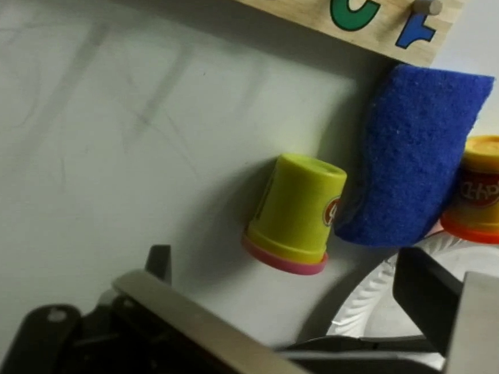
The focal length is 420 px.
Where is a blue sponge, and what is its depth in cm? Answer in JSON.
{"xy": [410, 159], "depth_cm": 23.5}
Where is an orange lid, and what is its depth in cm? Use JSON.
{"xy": [494, 231], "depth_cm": 24.9}
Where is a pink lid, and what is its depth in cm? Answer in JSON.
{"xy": [283, 263], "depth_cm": 21.9}
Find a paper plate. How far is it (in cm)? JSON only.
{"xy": [363, 296], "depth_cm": 31.5}
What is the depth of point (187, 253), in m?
0.267
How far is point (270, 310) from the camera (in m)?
0.315
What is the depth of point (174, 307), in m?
0.102
